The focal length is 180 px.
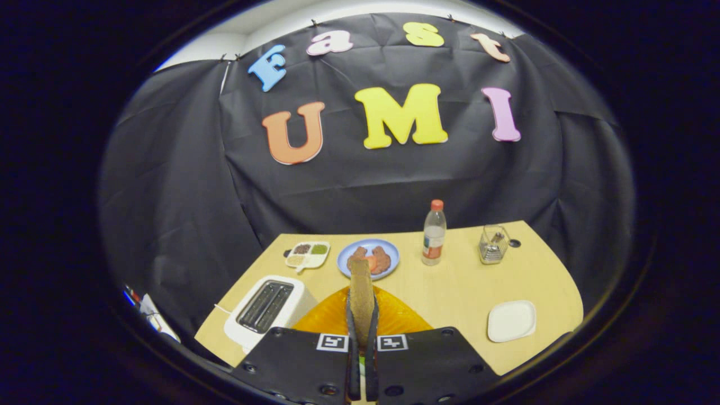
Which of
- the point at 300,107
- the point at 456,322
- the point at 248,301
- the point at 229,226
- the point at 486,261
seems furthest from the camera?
the point at 229,226

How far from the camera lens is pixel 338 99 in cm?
66.7

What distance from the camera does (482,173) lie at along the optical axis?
0.690m

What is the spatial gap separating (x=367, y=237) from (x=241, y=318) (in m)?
0.597

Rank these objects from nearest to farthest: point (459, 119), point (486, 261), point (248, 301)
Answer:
point (248, 301) < point (486, 261) < point (459, 119)

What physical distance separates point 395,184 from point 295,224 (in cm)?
56.7

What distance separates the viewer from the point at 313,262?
1.906 feet

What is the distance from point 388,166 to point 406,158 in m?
0.088

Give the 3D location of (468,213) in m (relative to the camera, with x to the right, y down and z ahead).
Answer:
(0.502, 0.043, 0.780)

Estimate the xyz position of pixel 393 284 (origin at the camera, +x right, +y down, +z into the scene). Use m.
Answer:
(0.080, 0.257, 0.468)

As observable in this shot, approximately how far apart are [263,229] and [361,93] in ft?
3.144

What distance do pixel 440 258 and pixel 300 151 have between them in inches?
30.07

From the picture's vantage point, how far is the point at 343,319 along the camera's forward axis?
0.086 metres

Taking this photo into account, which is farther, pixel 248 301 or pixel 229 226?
pixel 229 226

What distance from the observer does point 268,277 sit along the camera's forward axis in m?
0.330

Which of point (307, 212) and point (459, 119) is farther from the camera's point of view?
point (307, 212)

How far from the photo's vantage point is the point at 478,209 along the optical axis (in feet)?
2.501

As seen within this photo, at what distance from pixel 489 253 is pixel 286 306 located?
563 millimetres

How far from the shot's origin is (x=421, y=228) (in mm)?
846

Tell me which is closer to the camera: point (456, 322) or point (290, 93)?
point (456, 322)

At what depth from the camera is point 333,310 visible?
0.318 feet

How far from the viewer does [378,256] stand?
57.7 centimetres

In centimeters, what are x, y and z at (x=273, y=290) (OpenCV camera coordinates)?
(-18.9, 19.9, 29.5)
